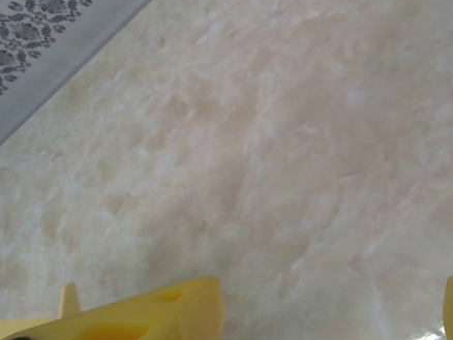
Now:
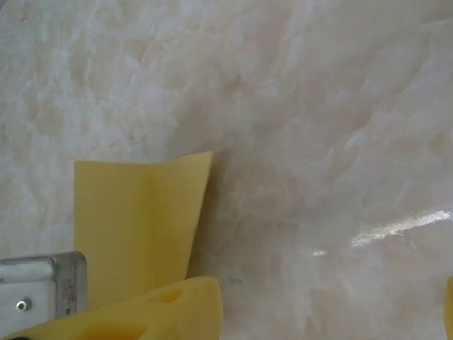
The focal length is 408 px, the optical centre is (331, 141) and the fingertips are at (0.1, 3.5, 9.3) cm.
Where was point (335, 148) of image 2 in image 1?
[283, 273]
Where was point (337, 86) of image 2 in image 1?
[282, 225]
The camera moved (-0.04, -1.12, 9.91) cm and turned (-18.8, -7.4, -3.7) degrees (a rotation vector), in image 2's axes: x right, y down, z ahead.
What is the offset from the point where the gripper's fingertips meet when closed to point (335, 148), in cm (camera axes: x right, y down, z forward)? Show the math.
Match in image 1: (283, 273)
Lens distortion: small
With the camera's turn undone = (283, 273) rotated by (18.8, 7.4, 3.7) degrees = (334, 133)
Parallax in y = 133 − 148 = -15 px
Pixels from centre = 133 − 141 = -8 px
Depth = (focal length × move down − pixels from centre × move ahead) ÷ parallax = (408 × (-1.12) − (-8) × 9.91) ÷ (-15) = (-456.96 − (-79.28)) ÷ (-15) = -377.68 ÷ (-15) = 25.2 cm
Right of the camera = (x − centre x) × depth ÷ focal length = (335 − 331) × 25.2 ÷ 408 = 0.2 cm
Down from the camera = (y − centre y) × depth ÷ focal length = (148 − 141) × 25.2 ÷ 408 = 0.4 cm
From the fingertips = (right, down, depth) − fingertips = (0.2, 0.4, 25.2) − (0.1, 3.5, 9.3) = (0.1, -3.1, 15.9) cm
Would closing now pinch that exact spot? no
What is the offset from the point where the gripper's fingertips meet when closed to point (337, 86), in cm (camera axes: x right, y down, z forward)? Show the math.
Match in image 1: (282, 225)
Lens distortion: small
With the camera's turn undone = (282, 225) rotated by (18.8, 7.4, 3.7) degrees = (335, 88)
Parallax in x = 335 − 337 = -2 px, too small to triangulate
Depth ≈ 25.8 cm
Right of the camera = (x − centre x) × depth ÷ focal length = (337 − 331) × 25.8 ÷ 408 = 0.4 cm
Down from the camera = (y − centre y) × depth ÷ focal length = (86 − 141) × 25.8 ÷ 408 = -3.5 cm
From the fingertips = (right, down, depth) − fingertips = (0.4, -3.5, 25.8) − (0.1, 3.5, 9.3) = (0.3, -7.0, 16.5) cm
Would closing now pinch that exact spot? no
